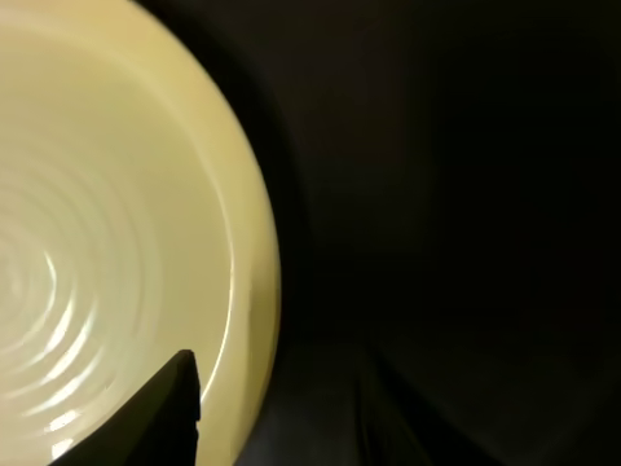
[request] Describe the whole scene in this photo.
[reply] A glossy, pale yellow plate with concentric rings fills the left side, cut off by the edge of the photo. The rest of the view is a very dark surface. Dark gripper fingers poke in from the bottom.
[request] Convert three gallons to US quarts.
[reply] Three US gallons is 12 quarts.
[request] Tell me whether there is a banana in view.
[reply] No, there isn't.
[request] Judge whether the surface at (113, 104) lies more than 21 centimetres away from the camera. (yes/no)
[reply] no
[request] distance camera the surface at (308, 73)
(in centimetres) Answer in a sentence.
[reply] Measured from the camera, the surface at (308, 73) is 13 centimetres away.
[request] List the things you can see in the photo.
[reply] A plate, a dark surface and gripper fingers.
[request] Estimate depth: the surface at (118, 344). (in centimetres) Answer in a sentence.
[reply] From the lens, the surface at (118, 344) is about 12 centimetres away.
